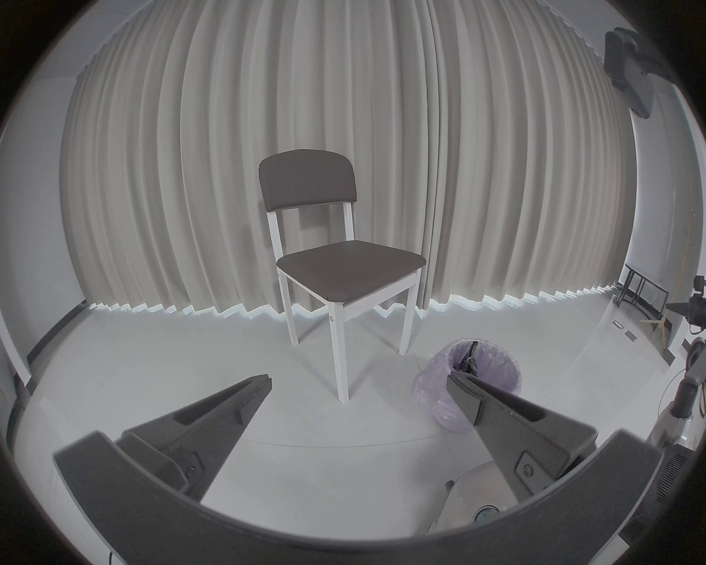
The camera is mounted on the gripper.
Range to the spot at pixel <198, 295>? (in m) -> Depth: 0.993 meters.
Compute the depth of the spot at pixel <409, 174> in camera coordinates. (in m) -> Depth: 0.785 meters.
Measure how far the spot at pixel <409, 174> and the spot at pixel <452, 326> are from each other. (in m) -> Somewhere around 0.805 meters.
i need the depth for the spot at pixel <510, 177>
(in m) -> It's roughly 0.714 meters from the lens.
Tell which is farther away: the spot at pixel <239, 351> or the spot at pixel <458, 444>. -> The spot at pixel <239, 351> is the farther one.
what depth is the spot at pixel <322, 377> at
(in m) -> That's 0.708 meters.
